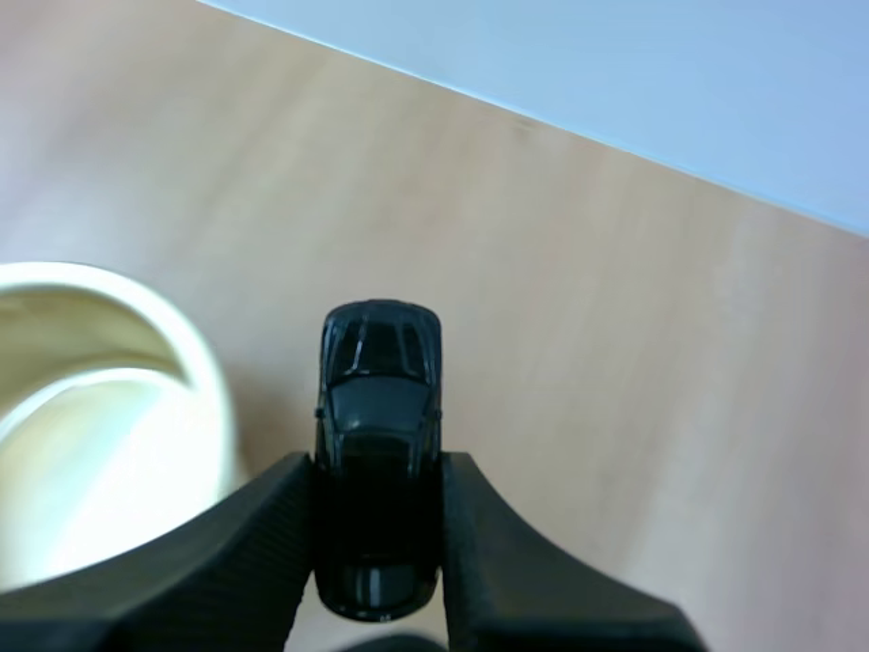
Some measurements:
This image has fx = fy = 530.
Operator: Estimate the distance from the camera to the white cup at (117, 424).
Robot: 24.2 centimeters
